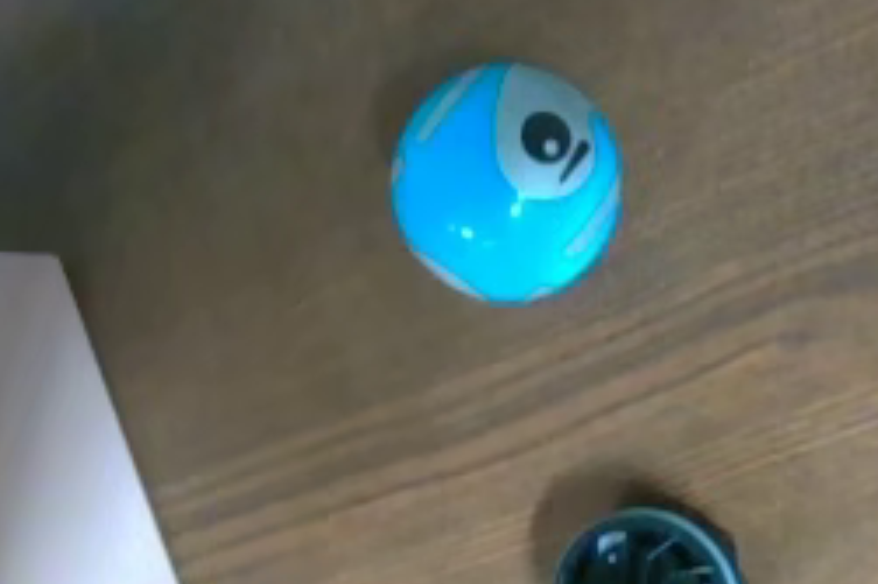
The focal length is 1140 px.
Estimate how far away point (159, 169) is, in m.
0.383
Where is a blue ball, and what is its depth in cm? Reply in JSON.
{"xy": [508, 159], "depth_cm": 27.2}
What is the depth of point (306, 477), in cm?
36.9
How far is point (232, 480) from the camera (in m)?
0.381
